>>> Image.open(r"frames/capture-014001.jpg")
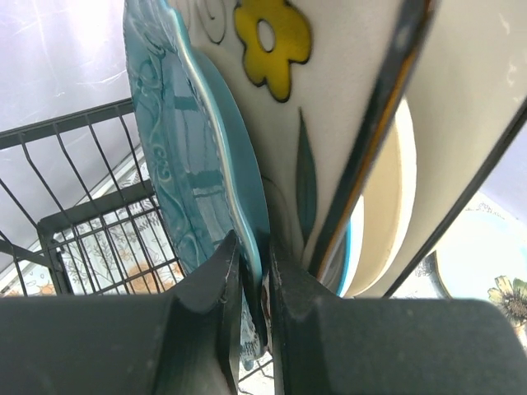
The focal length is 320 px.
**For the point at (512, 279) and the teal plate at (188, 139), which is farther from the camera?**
point at (512, 279)

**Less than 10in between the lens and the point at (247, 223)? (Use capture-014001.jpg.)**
yep

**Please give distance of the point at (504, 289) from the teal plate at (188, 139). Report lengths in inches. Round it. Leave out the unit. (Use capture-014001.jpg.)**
24

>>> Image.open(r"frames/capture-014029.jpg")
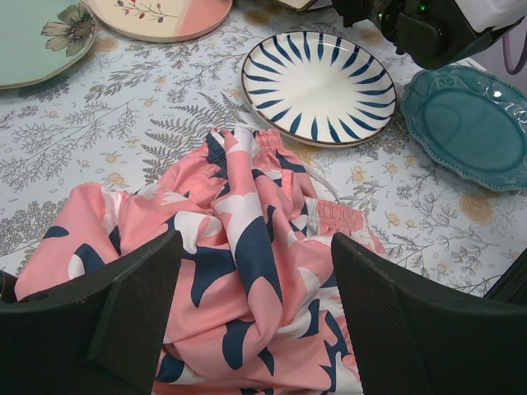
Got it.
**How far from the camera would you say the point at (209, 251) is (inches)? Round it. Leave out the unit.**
8

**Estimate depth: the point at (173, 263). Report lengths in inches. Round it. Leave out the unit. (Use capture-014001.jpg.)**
17

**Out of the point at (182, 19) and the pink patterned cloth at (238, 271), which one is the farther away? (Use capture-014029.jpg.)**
point at (182, 19)

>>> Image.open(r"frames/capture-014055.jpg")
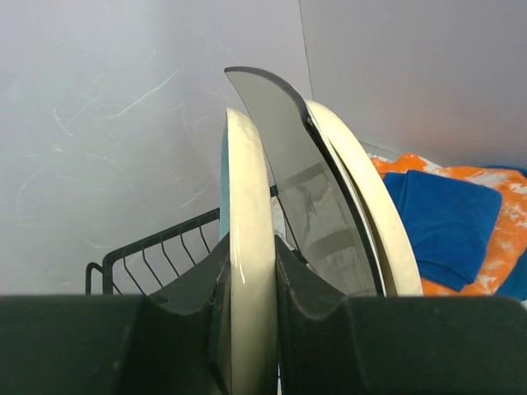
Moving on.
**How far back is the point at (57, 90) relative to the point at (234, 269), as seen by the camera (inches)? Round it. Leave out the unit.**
9

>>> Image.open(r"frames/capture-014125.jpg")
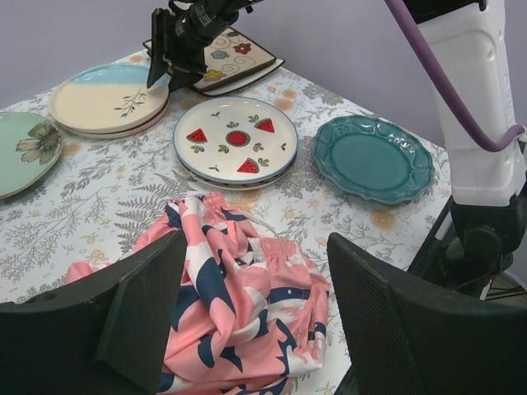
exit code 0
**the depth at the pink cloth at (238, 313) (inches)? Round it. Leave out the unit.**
12

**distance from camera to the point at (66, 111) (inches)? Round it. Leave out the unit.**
22

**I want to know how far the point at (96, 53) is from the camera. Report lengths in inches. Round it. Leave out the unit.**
27

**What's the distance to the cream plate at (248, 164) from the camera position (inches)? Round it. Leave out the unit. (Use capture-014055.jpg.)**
5

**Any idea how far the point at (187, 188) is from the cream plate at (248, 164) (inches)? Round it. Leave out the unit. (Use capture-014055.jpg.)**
16

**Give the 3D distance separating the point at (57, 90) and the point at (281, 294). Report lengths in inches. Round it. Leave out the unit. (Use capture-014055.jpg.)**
13

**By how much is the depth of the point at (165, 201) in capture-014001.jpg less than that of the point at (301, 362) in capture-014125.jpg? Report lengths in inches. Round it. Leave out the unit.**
4

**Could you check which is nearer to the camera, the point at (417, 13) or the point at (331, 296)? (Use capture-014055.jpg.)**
point at (331, 296)

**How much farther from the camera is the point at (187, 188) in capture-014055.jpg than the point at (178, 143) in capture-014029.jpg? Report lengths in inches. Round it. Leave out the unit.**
6

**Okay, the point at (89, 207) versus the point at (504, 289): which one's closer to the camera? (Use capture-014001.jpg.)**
point at (89, 207)

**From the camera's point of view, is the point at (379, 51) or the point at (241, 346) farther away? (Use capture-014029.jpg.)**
point at (379, 51)

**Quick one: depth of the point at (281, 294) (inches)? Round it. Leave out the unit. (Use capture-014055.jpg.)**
3

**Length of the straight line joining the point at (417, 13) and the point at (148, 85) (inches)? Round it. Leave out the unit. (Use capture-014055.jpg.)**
15

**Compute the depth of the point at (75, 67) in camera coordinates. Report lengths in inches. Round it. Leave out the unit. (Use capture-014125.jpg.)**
26

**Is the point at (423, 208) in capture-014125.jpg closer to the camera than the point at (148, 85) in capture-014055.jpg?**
nope

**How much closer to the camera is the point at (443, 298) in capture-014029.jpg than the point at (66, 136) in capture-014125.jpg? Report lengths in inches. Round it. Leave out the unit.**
19

